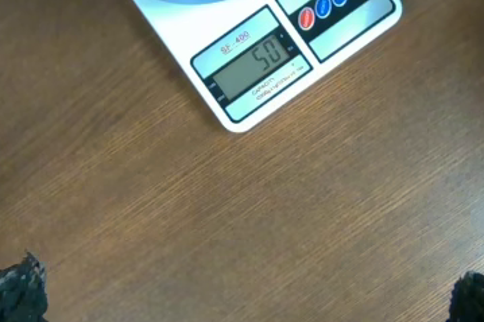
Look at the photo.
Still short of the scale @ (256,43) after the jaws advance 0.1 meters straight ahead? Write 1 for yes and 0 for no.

1

